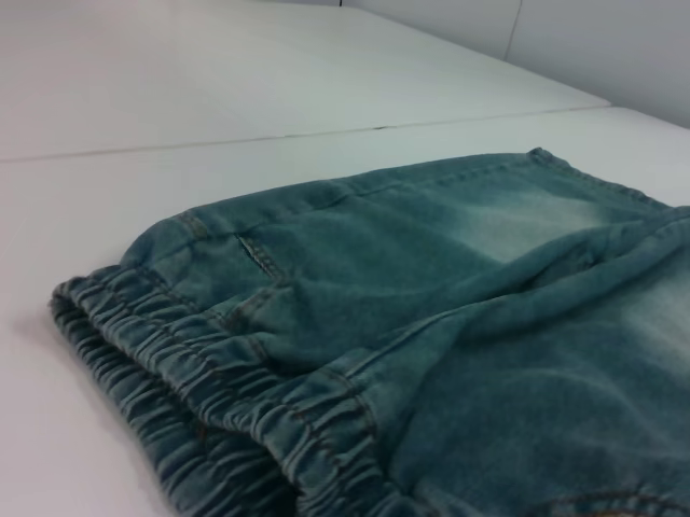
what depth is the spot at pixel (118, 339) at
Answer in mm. 286 millimetres
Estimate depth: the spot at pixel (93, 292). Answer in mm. 309 millimetres
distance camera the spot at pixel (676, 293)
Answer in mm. 435 millimetres
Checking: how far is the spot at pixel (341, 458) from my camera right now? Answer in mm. 247 millimetres
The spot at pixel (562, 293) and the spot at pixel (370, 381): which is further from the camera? the spot at pixel (562, 293)
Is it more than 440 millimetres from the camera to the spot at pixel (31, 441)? nope
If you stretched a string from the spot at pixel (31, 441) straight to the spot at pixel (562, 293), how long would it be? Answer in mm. 288 millimetres
